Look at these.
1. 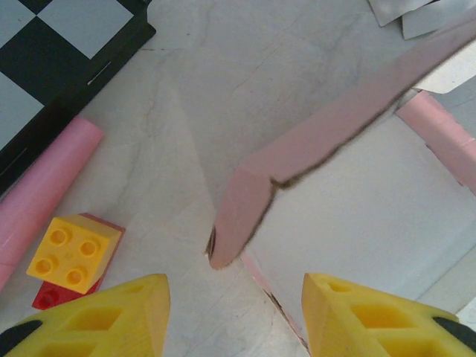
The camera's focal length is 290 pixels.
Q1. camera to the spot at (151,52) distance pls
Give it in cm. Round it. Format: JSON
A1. {"estimate_cm": 23}

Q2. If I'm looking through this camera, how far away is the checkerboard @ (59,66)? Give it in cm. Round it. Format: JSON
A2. {"estimate_cm": 18}

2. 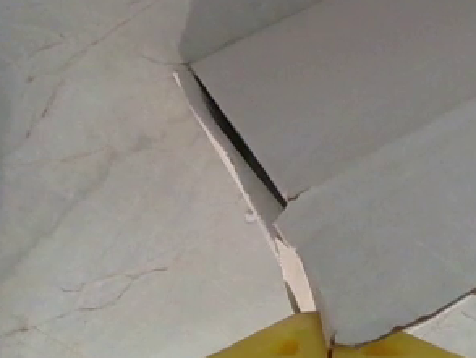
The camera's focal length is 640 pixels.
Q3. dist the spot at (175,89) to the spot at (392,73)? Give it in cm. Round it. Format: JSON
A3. {"estimate_cm": 11}

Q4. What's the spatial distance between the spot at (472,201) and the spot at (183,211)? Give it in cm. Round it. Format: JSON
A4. {"estimate_cm": 15}

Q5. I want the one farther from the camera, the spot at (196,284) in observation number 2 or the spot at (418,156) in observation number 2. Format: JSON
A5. {"estimate": "spot at (196,284) in observation number 2"}

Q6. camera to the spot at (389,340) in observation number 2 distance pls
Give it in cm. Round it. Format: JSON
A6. {"estimate_cm": 8}

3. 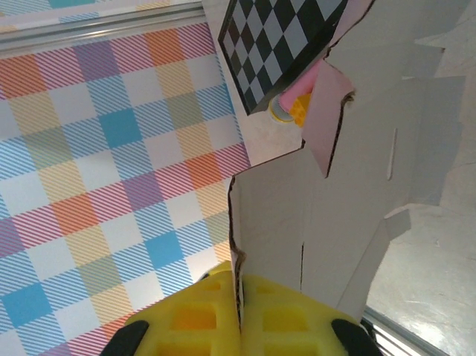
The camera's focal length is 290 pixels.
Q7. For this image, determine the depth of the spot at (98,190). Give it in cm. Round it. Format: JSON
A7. {"estimate_cm": 75}

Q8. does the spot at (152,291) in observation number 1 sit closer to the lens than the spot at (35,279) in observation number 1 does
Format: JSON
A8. {"estimate": true}

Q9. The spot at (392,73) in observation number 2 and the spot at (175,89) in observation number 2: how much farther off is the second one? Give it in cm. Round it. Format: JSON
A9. {"estimate_cm": 9}

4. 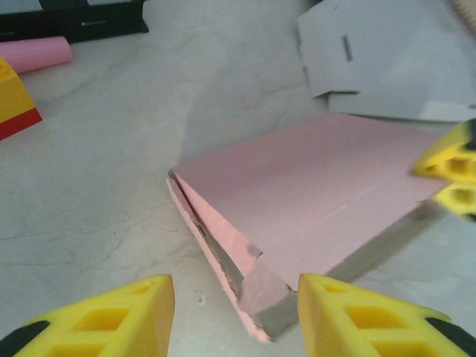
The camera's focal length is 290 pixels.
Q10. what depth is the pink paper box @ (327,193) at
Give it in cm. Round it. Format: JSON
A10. {"estimate_cm": 18}

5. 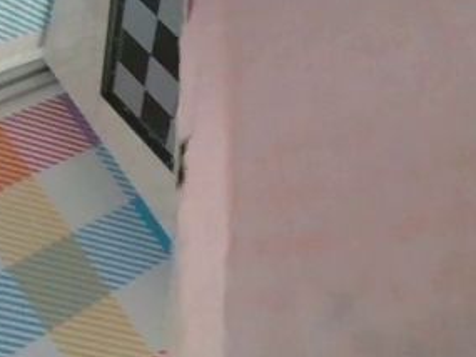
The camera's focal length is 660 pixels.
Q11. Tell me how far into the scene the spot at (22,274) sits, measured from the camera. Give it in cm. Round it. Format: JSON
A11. {"estimate_cm": 74}

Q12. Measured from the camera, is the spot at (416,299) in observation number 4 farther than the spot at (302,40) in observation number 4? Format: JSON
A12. {"estimate": false}

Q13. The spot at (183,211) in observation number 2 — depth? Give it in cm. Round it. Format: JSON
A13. {"estimate_cm": 24}

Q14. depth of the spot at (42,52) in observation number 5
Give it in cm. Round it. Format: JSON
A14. {"estimate_cm": 80}

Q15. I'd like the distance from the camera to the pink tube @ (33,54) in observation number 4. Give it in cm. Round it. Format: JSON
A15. {"estimate_cm": 26}

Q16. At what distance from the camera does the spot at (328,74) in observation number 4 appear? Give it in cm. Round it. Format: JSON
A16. {"estimate_cm": 35}

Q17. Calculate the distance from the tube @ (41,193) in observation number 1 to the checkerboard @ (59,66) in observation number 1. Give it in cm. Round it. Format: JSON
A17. {"estimate_cm": 8}

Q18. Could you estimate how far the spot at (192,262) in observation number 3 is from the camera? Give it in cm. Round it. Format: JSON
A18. {"estimate_cm": 84}

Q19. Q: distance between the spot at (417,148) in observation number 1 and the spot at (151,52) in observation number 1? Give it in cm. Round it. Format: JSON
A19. {"estimate_cm": 25}

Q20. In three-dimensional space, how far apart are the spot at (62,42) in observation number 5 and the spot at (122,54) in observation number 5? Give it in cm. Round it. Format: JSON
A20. {"estimate_cm": 21}

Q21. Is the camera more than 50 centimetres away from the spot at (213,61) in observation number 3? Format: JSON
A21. {"estimate": true}

